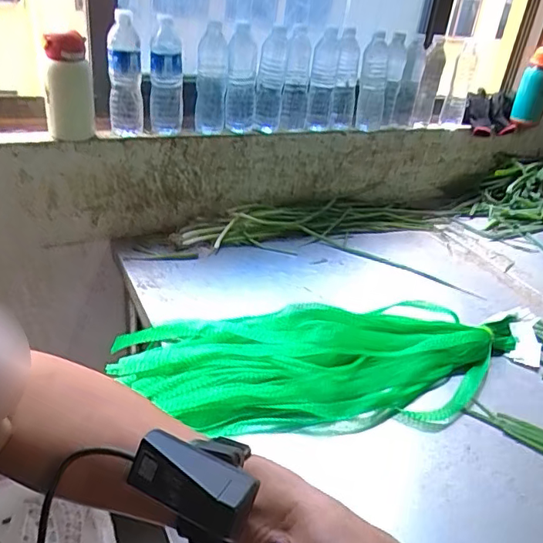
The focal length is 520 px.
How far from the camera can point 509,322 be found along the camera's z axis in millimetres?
955

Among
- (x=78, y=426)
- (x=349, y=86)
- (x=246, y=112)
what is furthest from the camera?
(x=349, y=86)

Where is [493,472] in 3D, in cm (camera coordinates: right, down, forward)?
(29.4, 26.6, 68.9)

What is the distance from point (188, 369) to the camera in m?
0.781

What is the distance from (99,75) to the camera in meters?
1.053

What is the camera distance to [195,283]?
1.049 meters

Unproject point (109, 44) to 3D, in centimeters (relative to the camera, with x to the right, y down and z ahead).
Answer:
(-31.5, -44.3, 101.7)

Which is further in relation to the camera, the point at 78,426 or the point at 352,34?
the point at 352,34

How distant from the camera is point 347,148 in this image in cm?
137.7

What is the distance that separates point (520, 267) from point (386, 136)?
0.494 m

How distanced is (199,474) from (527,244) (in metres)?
1.304

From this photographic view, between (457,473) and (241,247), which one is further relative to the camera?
(241,247)

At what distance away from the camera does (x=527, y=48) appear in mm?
1307

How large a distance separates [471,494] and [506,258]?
760mm

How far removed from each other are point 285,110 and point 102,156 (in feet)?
1.537

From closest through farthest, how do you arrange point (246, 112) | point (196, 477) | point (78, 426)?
point (196, 477) → point (78, 426) → point (246, 112)

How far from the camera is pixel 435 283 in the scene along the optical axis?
1159mm

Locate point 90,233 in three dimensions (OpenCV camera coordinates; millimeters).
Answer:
(-394, -83, 1136)

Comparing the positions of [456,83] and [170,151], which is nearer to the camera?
[170,151]

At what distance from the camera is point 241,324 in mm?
864

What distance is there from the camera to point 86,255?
3.741 feet

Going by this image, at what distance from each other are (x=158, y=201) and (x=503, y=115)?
1035 millimetres

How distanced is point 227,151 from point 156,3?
341 mm
